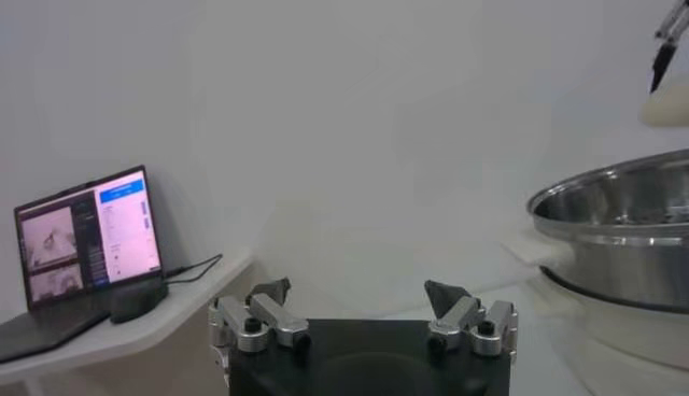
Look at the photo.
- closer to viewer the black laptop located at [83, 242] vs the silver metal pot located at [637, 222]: The silver metal pot.
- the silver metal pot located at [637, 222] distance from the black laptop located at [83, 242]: 101.5 centimetres.
